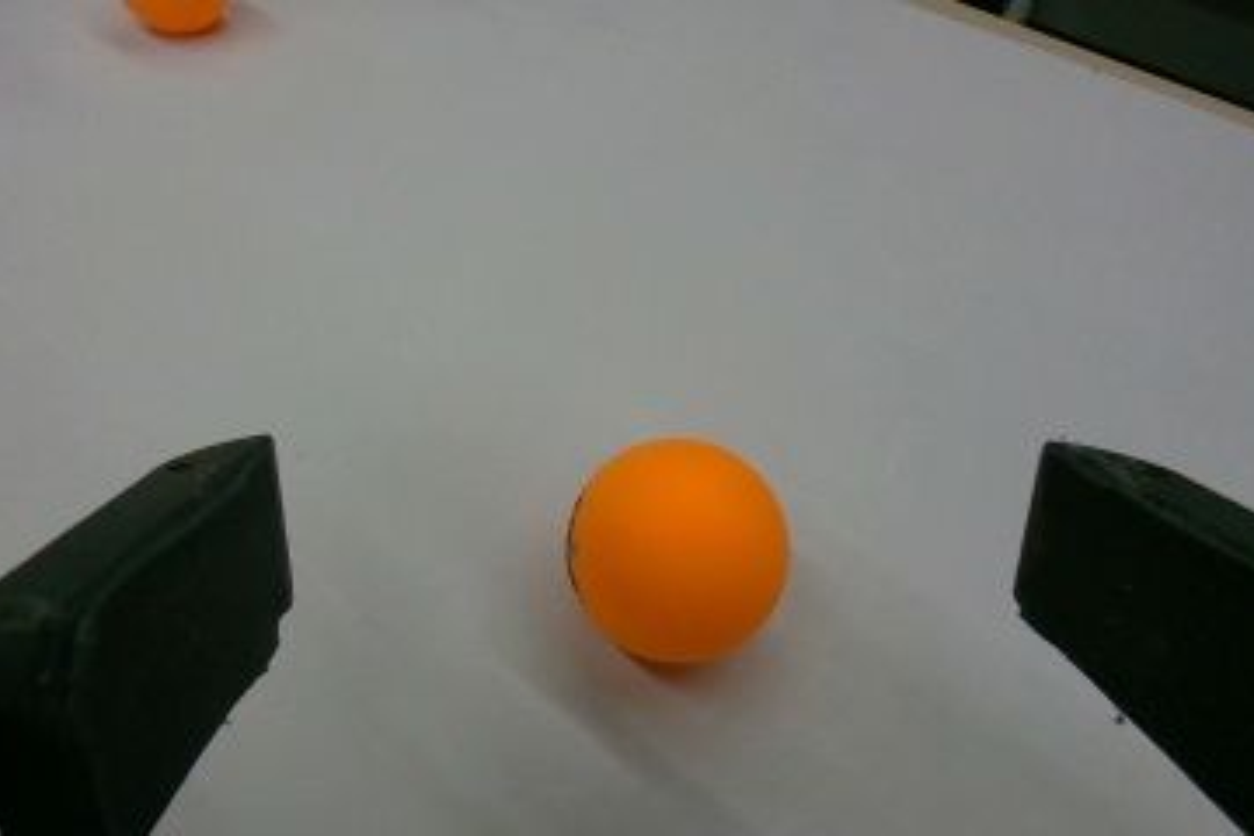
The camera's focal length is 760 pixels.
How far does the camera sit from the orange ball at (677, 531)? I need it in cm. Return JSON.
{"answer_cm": 12.4}
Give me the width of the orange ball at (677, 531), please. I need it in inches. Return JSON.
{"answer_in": 1.5}
